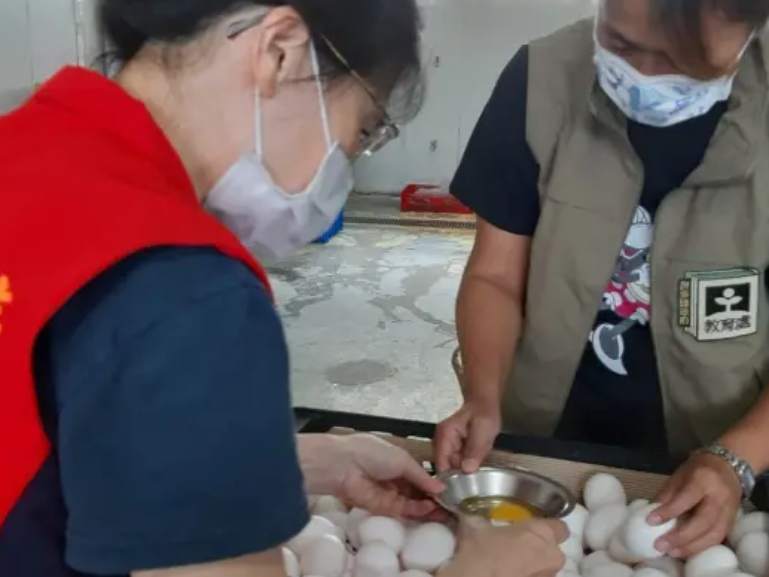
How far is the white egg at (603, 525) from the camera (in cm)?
111.5
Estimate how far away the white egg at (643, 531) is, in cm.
106.2
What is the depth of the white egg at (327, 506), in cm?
118.2
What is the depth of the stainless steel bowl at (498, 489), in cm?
114.8
